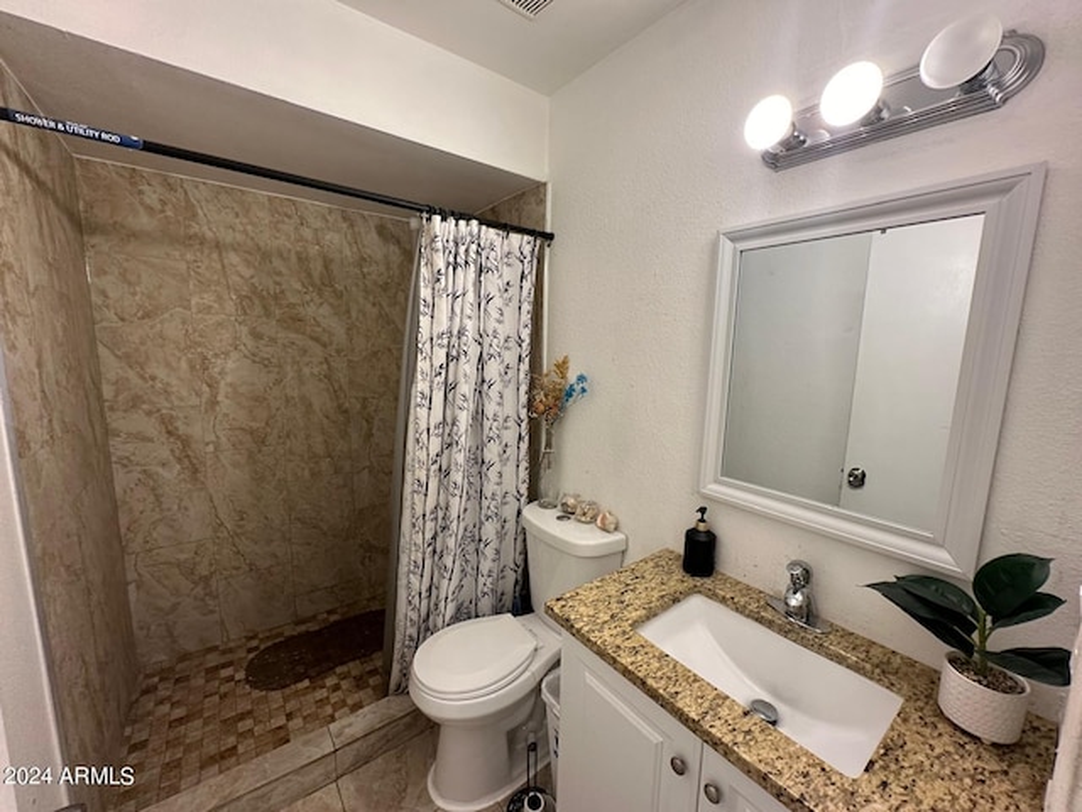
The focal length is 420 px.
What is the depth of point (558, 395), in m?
1.66
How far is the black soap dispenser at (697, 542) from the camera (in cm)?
119.4
